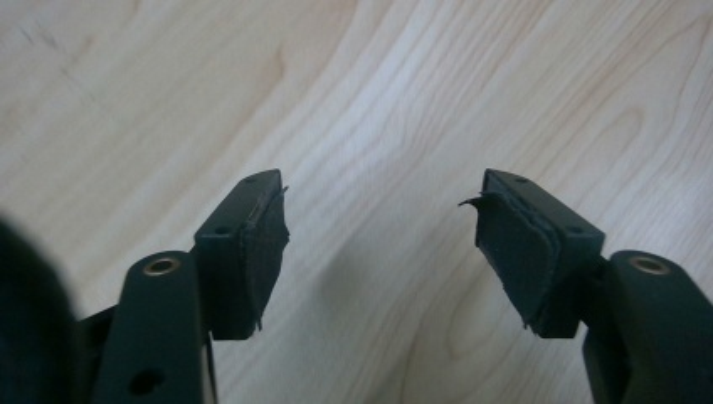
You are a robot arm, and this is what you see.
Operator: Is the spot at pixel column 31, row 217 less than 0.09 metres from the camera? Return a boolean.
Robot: False
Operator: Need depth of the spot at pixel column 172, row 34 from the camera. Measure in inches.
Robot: I'd say 7 inches.
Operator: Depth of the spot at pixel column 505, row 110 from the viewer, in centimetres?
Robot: The depth is 14 centimetres.
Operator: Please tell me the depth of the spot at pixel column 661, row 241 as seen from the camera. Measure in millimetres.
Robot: Depth: 111 millimetres.
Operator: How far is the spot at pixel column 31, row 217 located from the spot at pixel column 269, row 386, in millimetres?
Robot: Around 128 millimetres, point to point.
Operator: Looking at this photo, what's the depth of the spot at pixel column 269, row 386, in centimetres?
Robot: It's about 11 centimetres away.
